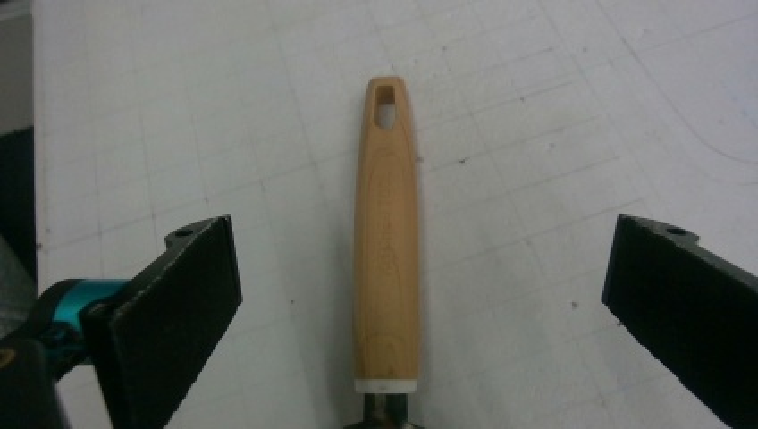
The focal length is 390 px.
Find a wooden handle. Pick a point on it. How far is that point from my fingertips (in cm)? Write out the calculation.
Where the fingertips would meet: pixel (409, 236), depth ≈ 11.2 cm
Wooden handle: pixel (385, 329), depth ≈ 12.3 cm
Ahead = object depth − fingertip depth = 12.3 − 11.2 = 1.1 cm
Right of the fingertips ≈ -0.7 cm
Down from the fingertips ≈ 3.0 cm
Distance = √(ahead² + right² + down²) = √(1.1² + (-0.7)² + 3.0²) = 3.3 cm
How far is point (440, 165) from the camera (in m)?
0.161
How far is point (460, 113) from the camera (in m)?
0.168
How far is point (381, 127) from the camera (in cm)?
15.5
